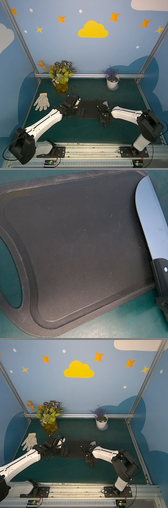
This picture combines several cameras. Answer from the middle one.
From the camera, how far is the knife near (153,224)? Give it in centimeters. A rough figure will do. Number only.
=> 28
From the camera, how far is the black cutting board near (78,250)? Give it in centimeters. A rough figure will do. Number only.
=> 23
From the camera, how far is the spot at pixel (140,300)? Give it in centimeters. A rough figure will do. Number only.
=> 25
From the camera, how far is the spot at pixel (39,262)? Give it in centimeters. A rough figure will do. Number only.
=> 20
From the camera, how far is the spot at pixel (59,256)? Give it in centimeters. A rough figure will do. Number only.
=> 21
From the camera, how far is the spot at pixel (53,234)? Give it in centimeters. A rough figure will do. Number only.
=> 22
